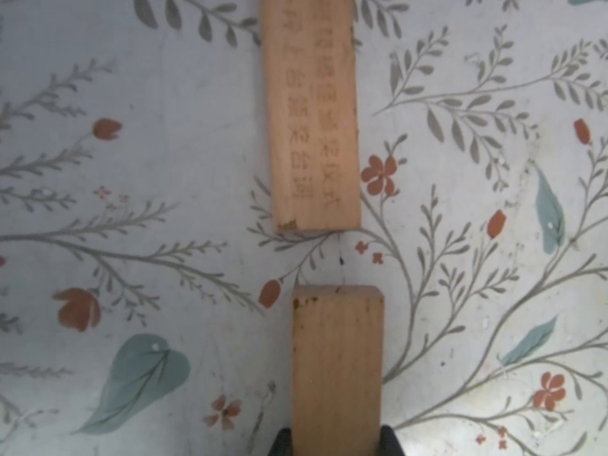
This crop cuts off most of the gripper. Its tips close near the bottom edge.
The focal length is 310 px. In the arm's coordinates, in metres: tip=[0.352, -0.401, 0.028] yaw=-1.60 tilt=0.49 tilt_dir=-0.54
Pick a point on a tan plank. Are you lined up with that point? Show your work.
Tan plank: at (306, 24)
Going straight down, the gripper lands at: (332, 442)
Gap right in the image ≈ -0.009 m
Gap up in the image ≈ 0.110 m
Image right, in the arm's axes = (cos(yaw), sin(yaw)) = (cos(-1.60), sin(-1.60)) = (-0.029, -1.000)
Image up, in the arm's axes = (-sin(yaw), cos(yaw)) = (1.000, -0.029)
Move = gap right × image right + gap up × image up = -0.009 × (-0.029, -1.000) + 0.110 × (1.000, -0.029) = (0.110, 0.006) m
Goal = tip + move = (0.352, -0.401) + (0.110, 0.006) = (0.462, -0.395) m
Length of the move = √(0.110² + 0.006²) = 0.110 m
Lined up (within 0.02 m)? 0.110 ≥ 0.02, so no
